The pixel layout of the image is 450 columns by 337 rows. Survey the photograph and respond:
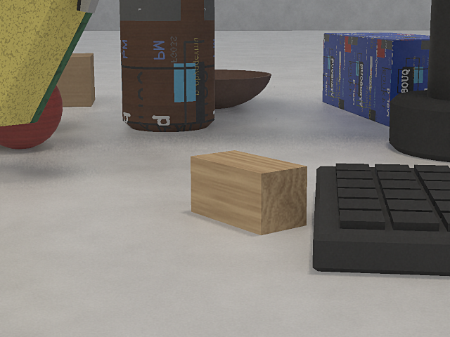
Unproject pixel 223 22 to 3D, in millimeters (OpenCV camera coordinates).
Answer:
(-7, -621, 3425)

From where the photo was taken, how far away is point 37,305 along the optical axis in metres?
0.256

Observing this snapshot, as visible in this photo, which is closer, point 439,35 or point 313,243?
point 313,243

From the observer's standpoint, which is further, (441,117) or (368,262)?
(441,117)

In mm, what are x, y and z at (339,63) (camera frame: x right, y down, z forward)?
(107, -97, 749)

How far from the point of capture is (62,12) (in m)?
0.418

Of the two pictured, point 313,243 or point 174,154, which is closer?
point 313,243

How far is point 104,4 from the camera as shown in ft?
11.281

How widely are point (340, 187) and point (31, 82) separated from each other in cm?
18.5

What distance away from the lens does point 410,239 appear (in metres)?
0.281

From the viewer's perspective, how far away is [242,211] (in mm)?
342

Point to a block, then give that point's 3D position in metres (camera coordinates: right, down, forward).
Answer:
(249, 191), at (0.010, 0.010, 0.337)

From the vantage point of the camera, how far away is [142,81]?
23.84 inches

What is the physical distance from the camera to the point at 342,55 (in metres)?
0.741

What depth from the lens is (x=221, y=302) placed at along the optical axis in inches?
10.17

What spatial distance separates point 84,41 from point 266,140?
6.184ft

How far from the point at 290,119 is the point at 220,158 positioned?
33.1 cm

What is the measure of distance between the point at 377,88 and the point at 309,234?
34.7 centimetres
